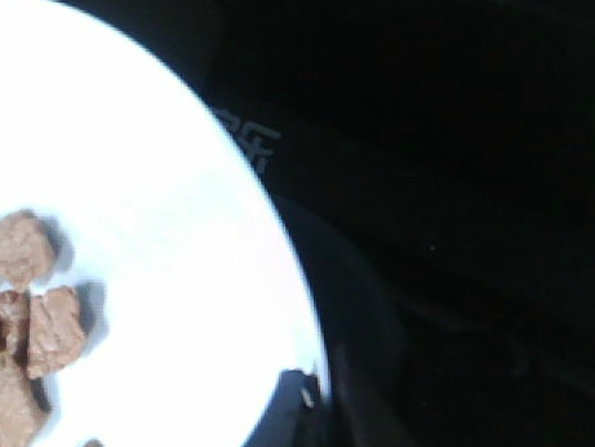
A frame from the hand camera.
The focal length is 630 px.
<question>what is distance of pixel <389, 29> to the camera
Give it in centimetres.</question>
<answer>Approximately 20.3cm.</answer>
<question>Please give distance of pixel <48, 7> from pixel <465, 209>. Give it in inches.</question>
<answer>Approximately 4.8in.</answer>
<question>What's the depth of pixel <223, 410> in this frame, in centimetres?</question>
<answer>Approximately 13.3cm.</answer>
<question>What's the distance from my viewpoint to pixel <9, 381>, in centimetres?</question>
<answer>Approximately 14.7cm.</answer>
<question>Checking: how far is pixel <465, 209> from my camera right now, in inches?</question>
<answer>Approximately 7.4in.</answer>
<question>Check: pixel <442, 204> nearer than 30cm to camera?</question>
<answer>Yes.</answer>
